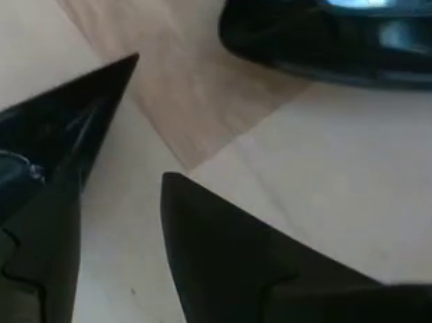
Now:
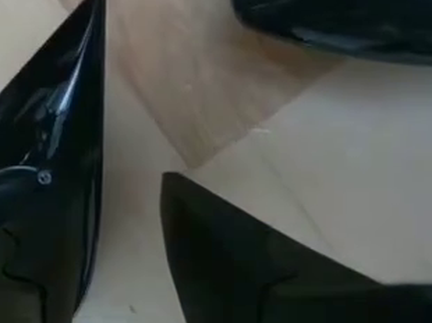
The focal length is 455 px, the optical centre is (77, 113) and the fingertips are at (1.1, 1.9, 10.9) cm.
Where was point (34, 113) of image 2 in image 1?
[48, 124]
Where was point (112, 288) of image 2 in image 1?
[111, 271]
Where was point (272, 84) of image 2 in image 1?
[255, 99]
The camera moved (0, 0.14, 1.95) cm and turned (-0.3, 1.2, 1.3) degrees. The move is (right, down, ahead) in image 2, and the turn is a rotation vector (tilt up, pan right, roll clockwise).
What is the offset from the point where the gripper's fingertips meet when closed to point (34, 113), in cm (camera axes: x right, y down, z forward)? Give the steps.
Match in image 1: (48, 124)
Lens distortion: small
With the camera's turn undone = (48, 124) rotated by (0.3, -1.2, -1.3) degrees = (39, 122)
Disparity in y = 122 − 113 = 9 px, too small to triangulate
Depth ≈ 10.7 cm
Right of the camera = (x − centre x) × depth / focal length = (34 − 77) × 10.7 / 455 = -1.0 cm
Down from the camera = (y − centre y) × depth / focal length = (113 − 113) × 10.7 / 455 = 0.0 cm
From the fingertips = (right, down, depth) − fingertips = (-1.0, 0.0, 10.7) − (1.1, 1.9, 10.9) = (-2.1, -1.9, -0.2) cm
Is that point where the fingertips would close? maybe
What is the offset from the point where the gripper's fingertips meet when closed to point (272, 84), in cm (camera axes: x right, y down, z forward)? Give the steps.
Match in image 1: (255, 99)
Lens distortion: small
With the camera's turn undone = (255, 99) rotated by (0.3, -1.2, -1.3) degrees = (244, 93)
Disparity in x = 244 − 272 = -28 px
Pixels from centre = 244 − 77 = 167 px
Depth = (focal length × move right − pixels from centre × move ahead) / disparity = (455 × 0 − 167 × 1.95) / (-28) = (0 − 325.65) / (-28) = -325.65 / (-28) = 11.6 cm
Right of the camera = (x − centre x) × depth / focal length = (272 − 77) × 11.6 / 455 = 5.0 cm
Down from the camera = (y − centre y) × depth / focal length = (84 − 113) × 11.6 / 455 = -0.7 cm
From the fingertips = (right, down, depth) − fingertips = (5.0, -0.7, 11.6) − (1.1, 1.9, 10.9) = (3.9, -2.6, 0.7) cm
Is that point where the fingertips would close? no
